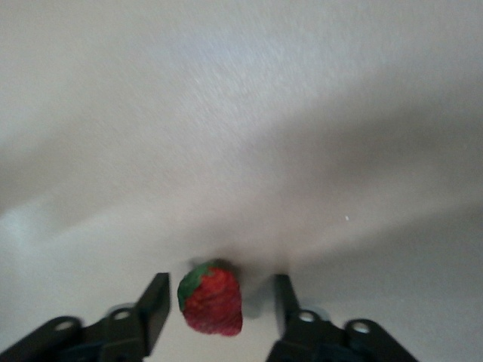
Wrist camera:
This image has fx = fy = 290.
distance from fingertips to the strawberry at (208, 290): 21 millimetres
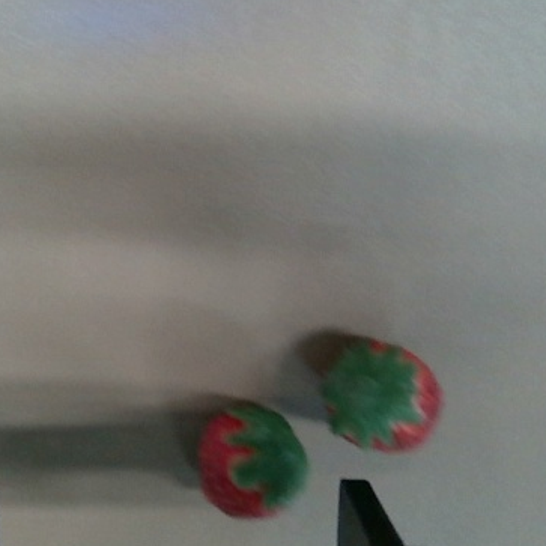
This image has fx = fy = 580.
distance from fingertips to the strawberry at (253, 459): 26 millimetres
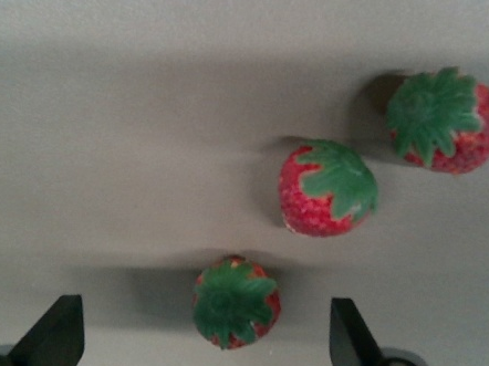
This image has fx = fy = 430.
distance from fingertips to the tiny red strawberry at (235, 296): 26 millimetres
